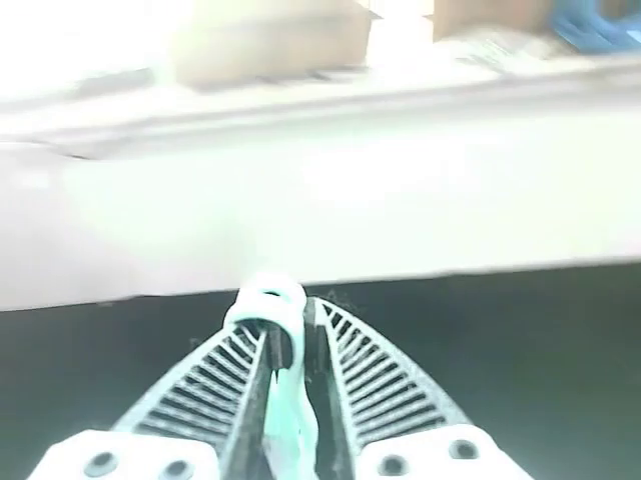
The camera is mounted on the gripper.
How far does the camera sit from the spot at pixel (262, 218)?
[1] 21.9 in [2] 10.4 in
[1]
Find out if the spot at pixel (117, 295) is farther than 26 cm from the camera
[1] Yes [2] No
[1]
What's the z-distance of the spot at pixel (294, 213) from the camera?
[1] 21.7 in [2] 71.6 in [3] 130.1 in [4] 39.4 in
[1]
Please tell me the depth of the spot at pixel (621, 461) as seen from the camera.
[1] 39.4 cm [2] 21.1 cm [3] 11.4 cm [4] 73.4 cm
[1]
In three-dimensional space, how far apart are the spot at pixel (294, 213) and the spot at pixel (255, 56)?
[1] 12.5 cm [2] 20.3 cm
[2]
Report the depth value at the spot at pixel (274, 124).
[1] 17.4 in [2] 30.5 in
[1]
